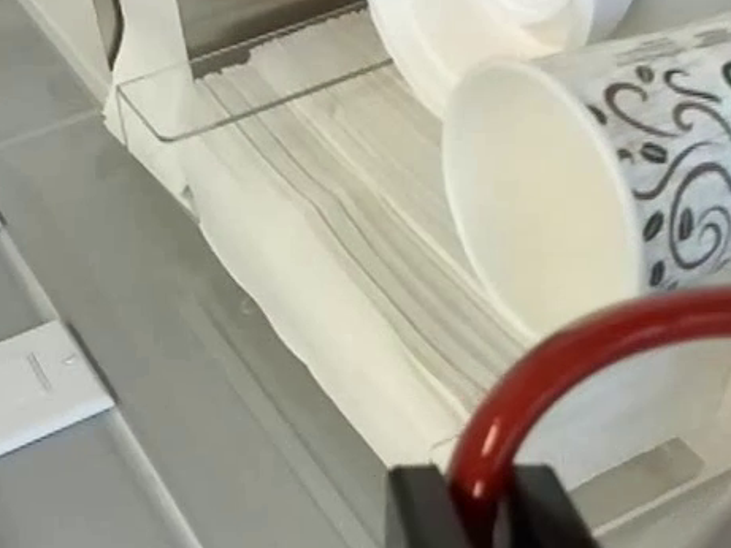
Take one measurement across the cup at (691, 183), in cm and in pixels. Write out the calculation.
Real size ≈ 6.6 cm
Endpoints: (642, 37), (720, 266)
Size in pixels = √((720 − 642)² + (266 − 37)²) = 242 px
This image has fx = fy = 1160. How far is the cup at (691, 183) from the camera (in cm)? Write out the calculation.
Distance from the camera = focal length × real size / size in pixels = 1160 × 6.6 / 242 = 31.6 cm
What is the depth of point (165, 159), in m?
0.607
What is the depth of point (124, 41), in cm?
64.2
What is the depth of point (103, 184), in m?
0.672
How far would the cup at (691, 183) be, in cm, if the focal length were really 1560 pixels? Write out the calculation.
Distance from the camera = focal length × real size / size in pixels = 1560 × 6.6 / 242 = 42.5 cm
